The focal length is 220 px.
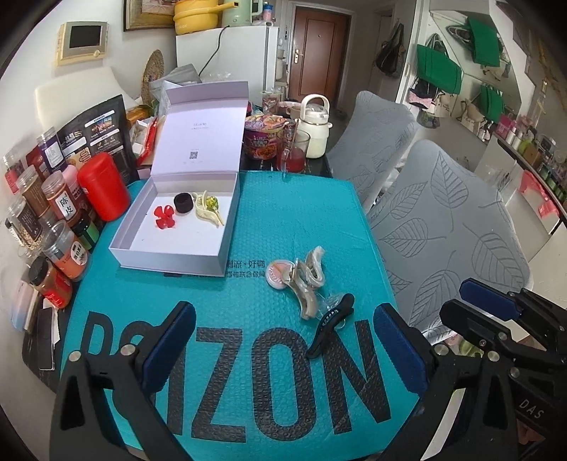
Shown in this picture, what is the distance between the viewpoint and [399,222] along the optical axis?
1.603ft

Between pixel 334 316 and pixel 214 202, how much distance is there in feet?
1.067

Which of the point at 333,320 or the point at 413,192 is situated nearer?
the point at 333,320

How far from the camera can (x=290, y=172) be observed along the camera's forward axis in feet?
1.806

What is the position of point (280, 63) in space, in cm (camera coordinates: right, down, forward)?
(-1.6, -142.8, 133.6)

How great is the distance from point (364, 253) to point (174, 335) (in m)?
0.383

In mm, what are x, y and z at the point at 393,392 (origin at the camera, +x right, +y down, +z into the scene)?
(166, 227, 234)

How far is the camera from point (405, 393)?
0.228 meters

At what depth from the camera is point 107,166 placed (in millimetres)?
351

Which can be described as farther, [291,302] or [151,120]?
[151,120]

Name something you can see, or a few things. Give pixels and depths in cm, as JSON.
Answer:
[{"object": "kettle", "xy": [316, 128], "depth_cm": 55.2}, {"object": "hair clips", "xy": [308, 280], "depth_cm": 32.3}, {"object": "red canister", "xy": [103, 184], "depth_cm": 35.4}, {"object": "open box", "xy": [170, 254], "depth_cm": 31.1}]

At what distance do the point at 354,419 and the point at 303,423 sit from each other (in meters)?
0.071

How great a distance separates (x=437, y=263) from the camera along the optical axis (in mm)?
377

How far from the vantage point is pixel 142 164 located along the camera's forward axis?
0.479 meters

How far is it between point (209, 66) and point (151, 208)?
84.9 centimetres

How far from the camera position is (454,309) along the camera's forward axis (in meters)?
0.099

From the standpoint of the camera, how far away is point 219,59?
75.3cm
